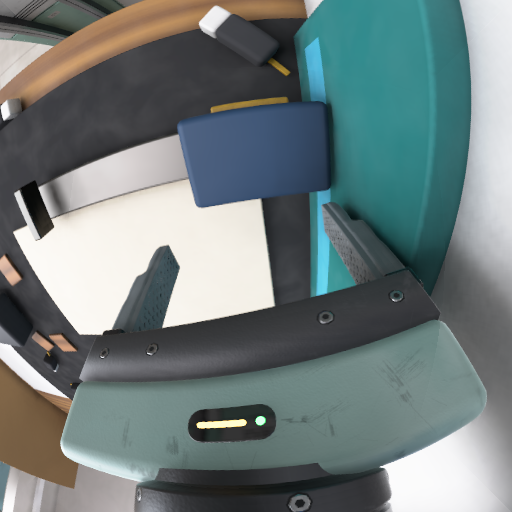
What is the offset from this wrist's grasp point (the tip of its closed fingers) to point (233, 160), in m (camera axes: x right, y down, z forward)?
(-0.008, -0.047, -0.012)

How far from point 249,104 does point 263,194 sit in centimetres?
6.6

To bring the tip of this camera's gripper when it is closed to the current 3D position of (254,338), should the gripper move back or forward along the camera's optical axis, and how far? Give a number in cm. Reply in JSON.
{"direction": "back", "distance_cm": 9.3}

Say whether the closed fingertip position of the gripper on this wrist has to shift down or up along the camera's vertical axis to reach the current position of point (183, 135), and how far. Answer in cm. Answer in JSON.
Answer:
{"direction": "up", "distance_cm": 6.1}

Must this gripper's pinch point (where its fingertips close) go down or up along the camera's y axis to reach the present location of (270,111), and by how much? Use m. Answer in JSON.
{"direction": "up", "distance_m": 0.073}

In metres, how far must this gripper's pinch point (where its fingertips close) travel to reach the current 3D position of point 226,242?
0.108

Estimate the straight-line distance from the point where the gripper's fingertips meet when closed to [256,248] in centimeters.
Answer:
11.2

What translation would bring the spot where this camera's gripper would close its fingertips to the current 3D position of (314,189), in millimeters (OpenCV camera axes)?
(46, -33, 2)

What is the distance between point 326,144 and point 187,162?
0.290 ft

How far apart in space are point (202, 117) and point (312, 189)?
0.278 feet

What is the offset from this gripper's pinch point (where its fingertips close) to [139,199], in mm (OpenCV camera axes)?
(-113, -46, 70)

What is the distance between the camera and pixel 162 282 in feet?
0.425

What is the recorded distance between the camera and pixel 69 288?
28.2cm

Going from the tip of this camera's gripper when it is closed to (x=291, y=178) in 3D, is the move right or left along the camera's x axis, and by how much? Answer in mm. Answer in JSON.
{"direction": "right", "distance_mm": 29}

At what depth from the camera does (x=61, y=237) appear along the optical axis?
23.6 cm

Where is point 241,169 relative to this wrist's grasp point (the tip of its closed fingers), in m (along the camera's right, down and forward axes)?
(-0.003, -0.042, -0.009)

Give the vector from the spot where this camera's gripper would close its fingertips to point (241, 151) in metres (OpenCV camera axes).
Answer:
(-0.003, -0.052, -0.015)

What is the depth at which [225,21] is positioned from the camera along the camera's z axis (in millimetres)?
122

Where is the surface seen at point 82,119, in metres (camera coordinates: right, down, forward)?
(-0.176, -0.139, 0.171)

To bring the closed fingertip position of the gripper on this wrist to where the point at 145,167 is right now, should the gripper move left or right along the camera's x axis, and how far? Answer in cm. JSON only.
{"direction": "left", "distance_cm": 9.5}
